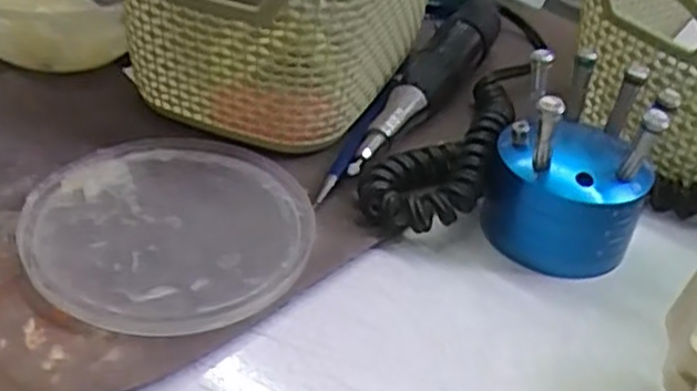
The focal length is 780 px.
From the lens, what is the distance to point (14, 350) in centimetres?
24.5

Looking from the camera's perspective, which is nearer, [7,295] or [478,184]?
[7,295]

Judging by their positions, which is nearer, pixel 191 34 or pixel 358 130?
pixel 191 34

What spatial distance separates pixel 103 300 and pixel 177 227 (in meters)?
0.05

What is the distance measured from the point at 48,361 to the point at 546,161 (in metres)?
0.18

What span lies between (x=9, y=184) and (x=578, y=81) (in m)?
0.23

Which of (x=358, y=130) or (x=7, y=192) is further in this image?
(x=358, y=130)

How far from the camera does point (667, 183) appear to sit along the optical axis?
1.116 ft

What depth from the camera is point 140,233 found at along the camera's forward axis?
28.9 centimetres

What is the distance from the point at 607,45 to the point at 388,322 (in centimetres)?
17.1

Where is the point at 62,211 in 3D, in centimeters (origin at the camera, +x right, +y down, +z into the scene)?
(-10.8, 0.6, 29.6)

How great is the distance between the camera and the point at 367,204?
0.31m

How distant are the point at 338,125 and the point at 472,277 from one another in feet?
0.29

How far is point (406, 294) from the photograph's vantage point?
0.940 feet

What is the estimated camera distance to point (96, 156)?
1.051ft

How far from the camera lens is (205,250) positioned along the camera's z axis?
0.28 metres

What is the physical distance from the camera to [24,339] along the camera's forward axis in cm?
24.8

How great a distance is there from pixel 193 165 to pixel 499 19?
0.20 m

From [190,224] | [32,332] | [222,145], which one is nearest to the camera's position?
[32,332]

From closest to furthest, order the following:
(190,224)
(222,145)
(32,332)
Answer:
(32,332), (190,224), (222,145)

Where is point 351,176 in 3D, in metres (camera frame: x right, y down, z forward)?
(0.001, -0.008, 0.325)

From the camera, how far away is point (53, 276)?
0.875 feet

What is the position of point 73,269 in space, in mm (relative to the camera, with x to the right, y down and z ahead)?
(-95, 26, 272)
